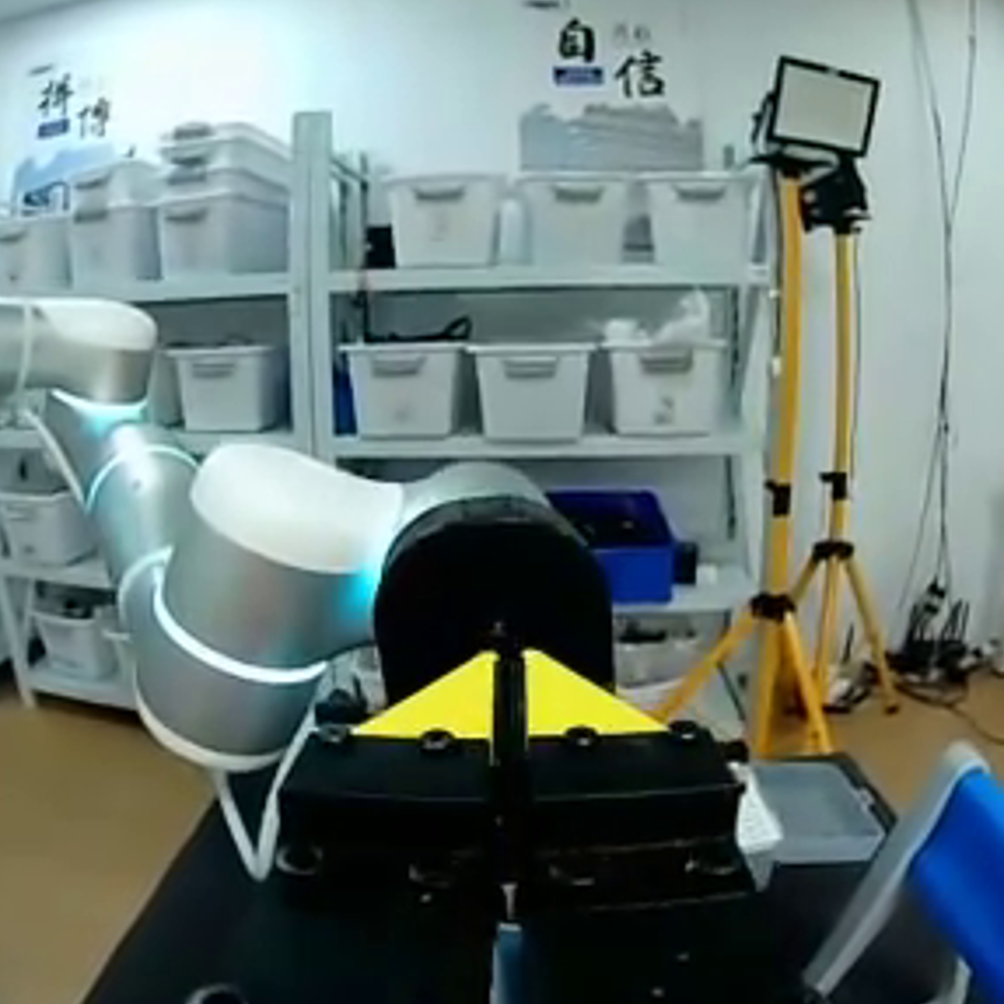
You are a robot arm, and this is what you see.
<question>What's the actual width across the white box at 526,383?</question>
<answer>0.25m.</answer>
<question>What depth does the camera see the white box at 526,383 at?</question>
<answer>1.73m.</answer>
